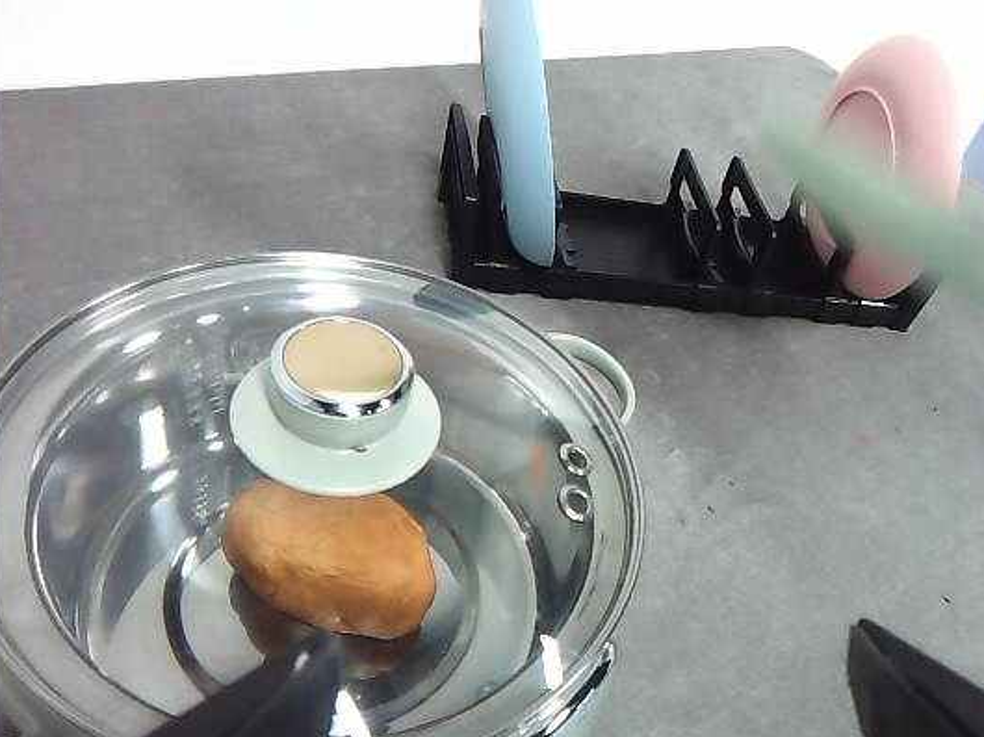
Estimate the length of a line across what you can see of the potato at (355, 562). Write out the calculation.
True size: about 8.7 cm
Edge pixels: (223, 547), (433, 572)
Size in pixels = sqrt((433 - 223)^2 + (572 - 547)^2) = 211 px
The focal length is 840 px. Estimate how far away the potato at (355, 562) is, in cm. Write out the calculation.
Depth = focal length * true size / size in pixels = 840 * 8.7 / 211 = 34.6 cm
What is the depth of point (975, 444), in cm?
67.4
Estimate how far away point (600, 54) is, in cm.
96.7
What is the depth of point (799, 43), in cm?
114.1
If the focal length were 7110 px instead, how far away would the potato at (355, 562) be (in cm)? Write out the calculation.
Depth = focal length * true size / size in pixels = 7110 * 8.7 / 211 = 293.2 cm
